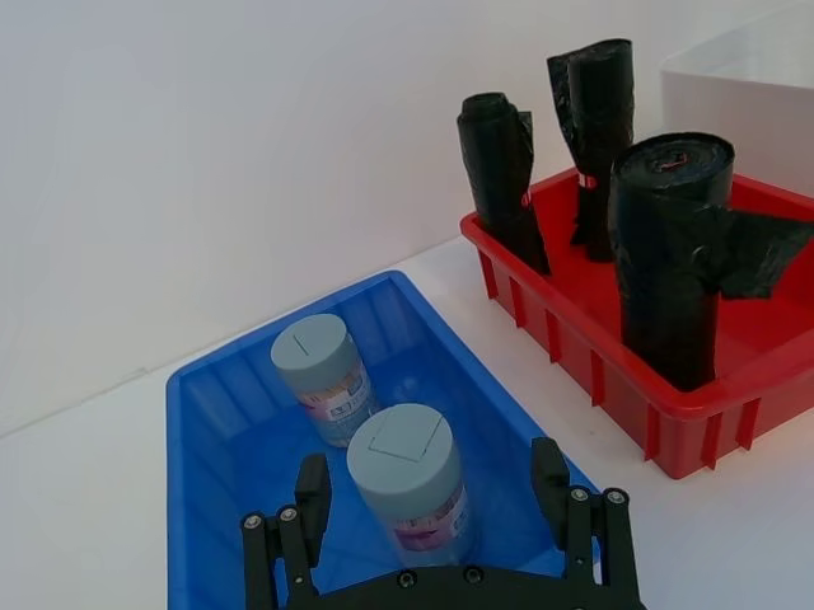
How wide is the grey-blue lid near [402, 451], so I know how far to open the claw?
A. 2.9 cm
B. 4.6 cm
B
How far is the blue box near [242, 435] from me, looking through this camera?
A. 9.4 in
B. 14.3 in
B
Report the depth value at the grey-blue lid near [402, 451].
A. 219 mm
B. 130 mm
A
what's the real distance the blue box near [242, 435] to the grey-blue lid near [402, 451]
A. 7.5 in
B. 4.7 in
A
